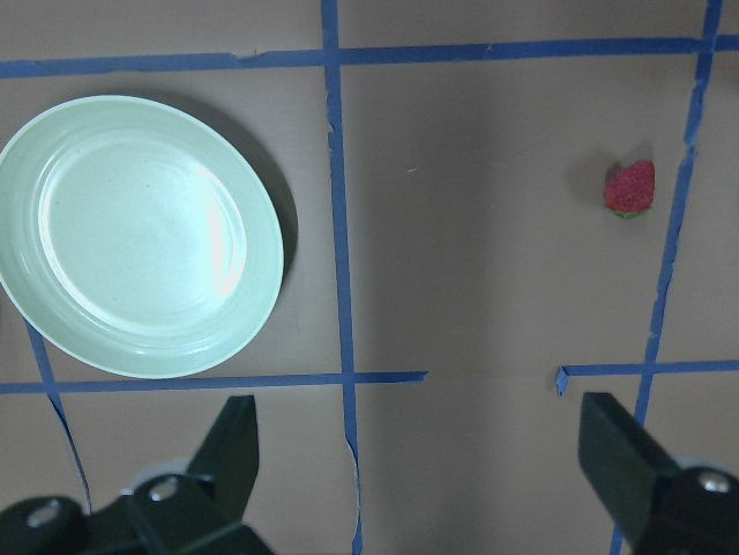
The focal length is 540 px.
Which image direction, right or left, takes a centred tool away from the strawberry at pixel <629, 190>?
Answer:
Left.
If the camera turned toward the pale mint-green plate at pixel <142, 242> and badly overshot, from which edge of the view would the pale mint-green plate at pixel <142, 242> leave, left or right?
Answer:
Right.
Which way should the pale mint-green plate at pixel <142, 242> slide to get farther from the centre of the photo, right or left?
Answer:
Left.
